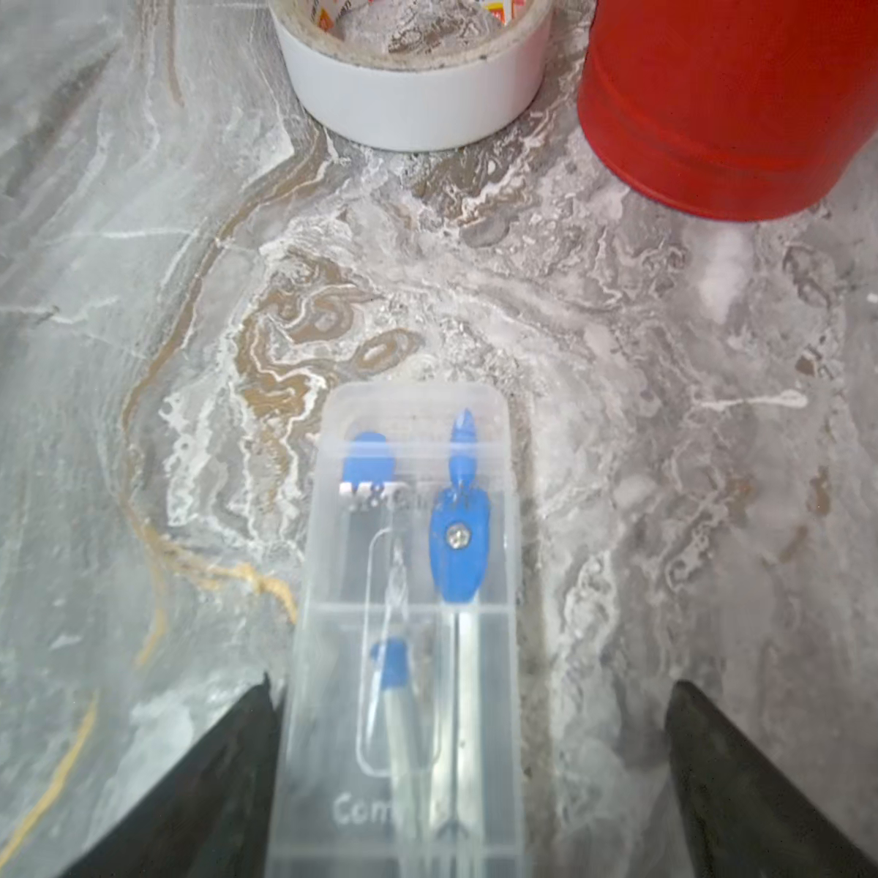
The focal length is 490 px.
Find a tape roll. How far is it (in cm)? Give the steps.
Pixel: (397, 102)
Edge pixels: (289, 75), (541, 75)
Size in pixels = 541 - 289 = 252 px
True size ≈ 7.9 cm
Depth = focal length * true size / size in pixels = 490 * 7.9 / 252 = 15.4 cm
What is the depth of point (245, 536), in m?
0.114
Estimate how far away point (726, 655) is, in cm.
10.5
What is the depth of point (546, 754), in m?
0.098
